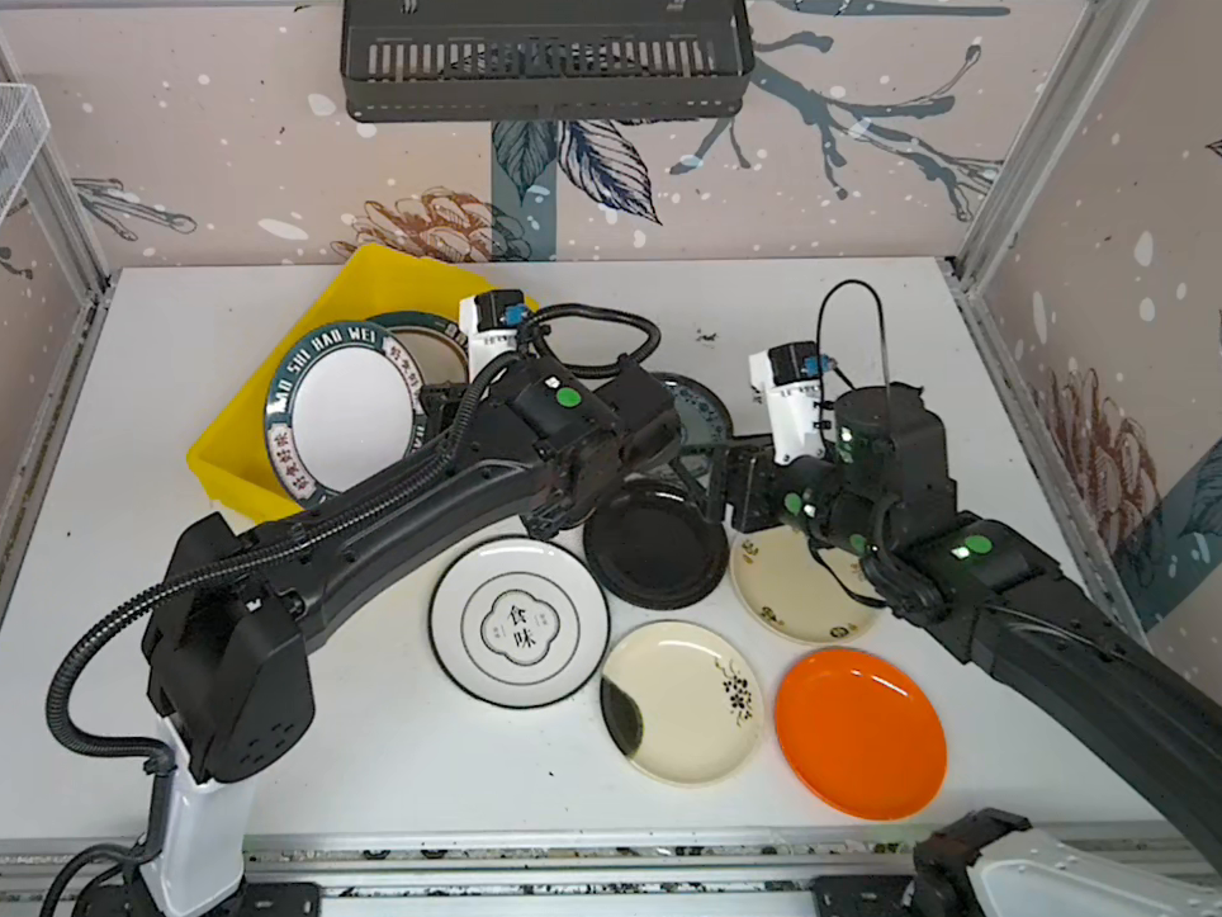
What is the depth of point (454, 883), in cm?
77.8
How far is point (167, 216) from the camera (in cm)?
123.1
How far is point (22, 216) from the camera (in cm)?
114.2
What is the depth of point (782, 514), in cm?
70.7
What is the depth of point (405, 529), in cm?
51.0
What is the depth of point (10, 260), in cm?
111.0
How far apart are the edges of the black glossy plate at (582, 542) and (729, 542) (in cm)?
15.2
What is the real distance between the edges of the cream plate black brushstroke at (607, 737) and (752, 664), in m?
0.158
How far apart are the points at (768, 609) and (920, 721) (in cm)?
16.2
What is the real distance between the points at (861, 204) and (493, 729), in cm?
82.3
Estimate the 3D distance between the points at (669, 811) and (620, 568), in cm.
22.9
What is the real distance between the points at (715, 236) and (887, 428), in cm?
70.1
